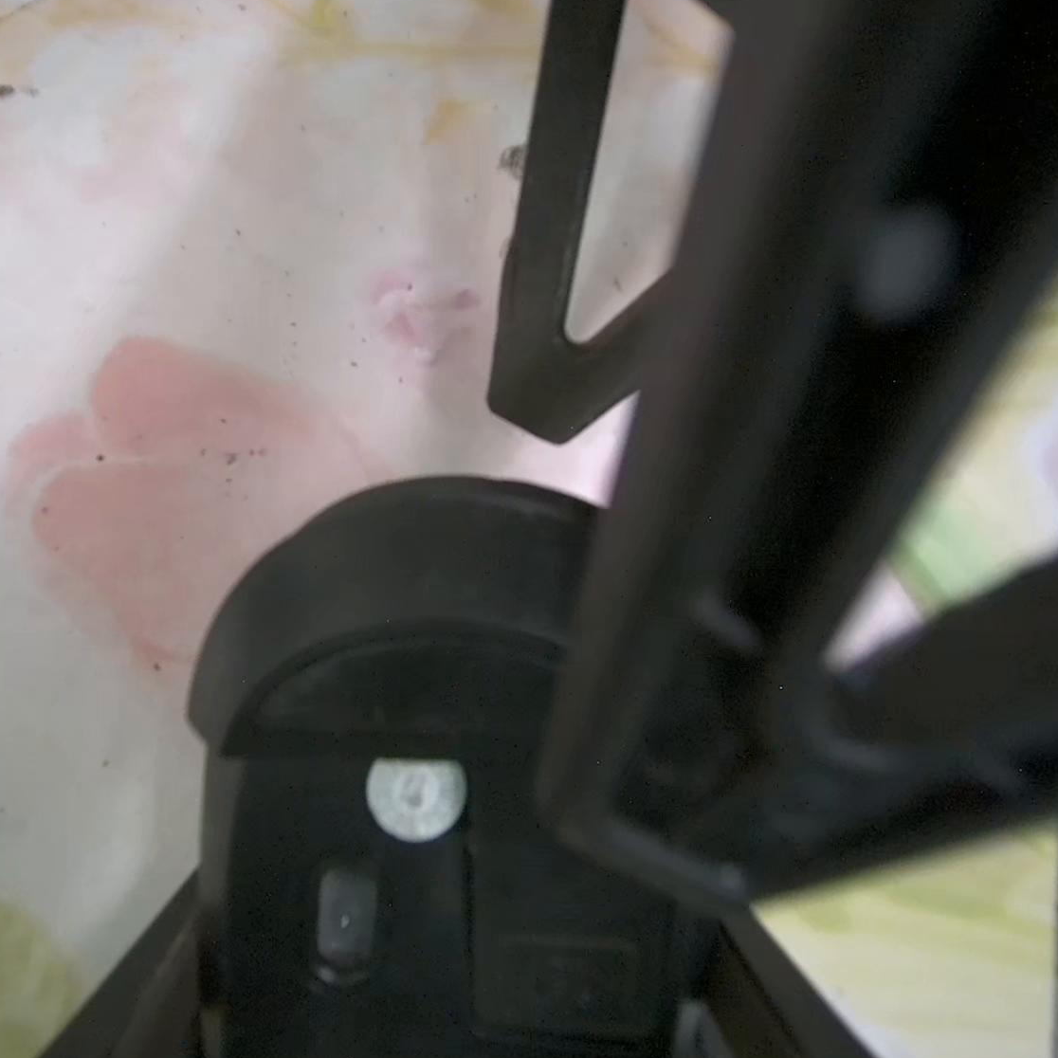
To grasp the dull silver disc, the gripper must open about 0.010 m.
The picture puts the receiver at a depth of 0.066 m.
